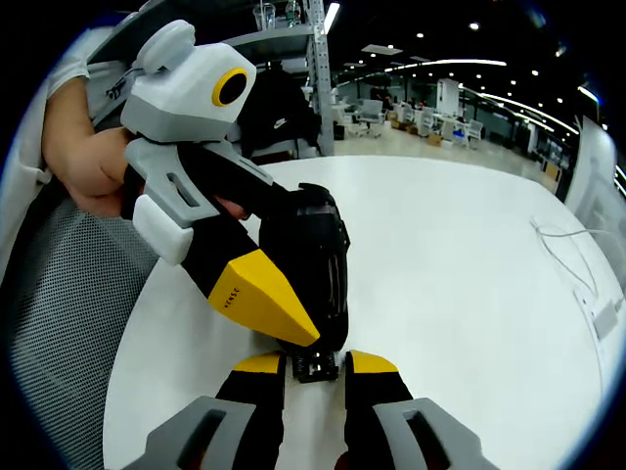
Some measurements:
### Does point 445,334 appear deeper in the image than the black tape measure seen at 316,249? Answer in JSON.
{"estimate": true}

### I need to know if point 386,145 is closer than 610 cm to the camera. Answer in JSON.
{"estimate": true}

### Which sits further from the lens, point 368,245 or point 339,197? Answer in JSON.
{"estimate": "point 339,197"}

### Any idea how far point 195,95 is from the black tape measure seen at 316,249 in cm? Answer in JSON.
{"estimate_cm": 9.8}

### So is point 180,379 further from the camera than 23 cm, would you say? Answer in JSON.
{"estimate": false}

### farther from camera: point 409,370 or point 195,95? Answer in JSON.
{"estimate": "point 409,370"}

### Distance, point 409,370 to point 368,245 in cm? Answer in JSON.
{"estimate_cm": 12.6}

